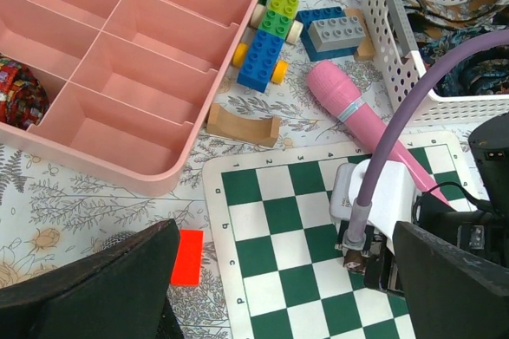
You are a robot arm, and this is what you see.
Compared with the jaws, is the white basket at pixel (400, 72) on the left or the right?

right

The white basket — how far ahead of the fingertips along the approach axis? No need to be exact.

approx. 314 millimeters

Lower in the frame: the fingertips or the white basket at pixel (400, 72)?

the fingertips

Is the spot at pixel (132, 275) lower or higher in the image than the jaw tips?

lower

